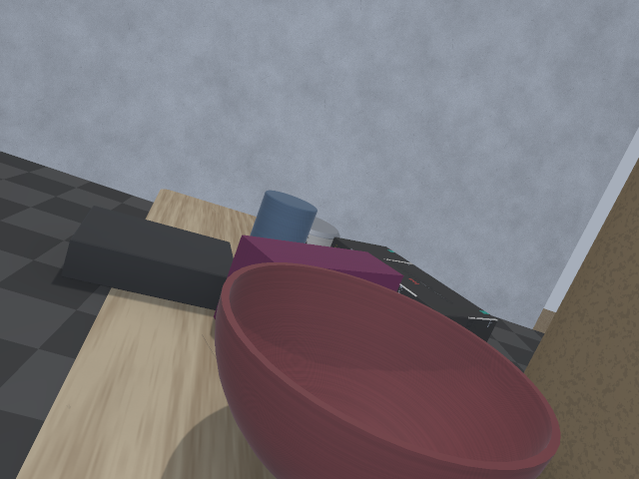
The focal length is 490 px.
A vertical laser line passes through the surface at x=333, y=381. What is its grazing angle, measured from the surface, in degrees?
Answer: ~45°
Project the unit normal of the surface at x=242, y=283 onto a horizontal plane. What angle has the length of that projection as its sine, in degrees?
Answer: ~86°
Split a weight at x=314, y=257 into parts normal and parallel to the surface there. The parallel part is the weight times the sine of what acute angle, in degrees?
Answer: ~0°
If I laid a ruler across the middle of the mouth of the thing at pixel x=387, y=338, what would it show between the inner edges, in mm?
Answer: ~147 mm
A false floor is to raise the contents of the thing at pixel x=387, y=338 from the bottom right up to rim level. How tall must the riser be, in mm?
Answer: ~67 mm
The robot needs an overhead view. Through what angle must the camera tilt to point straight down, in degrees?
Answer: ~76°
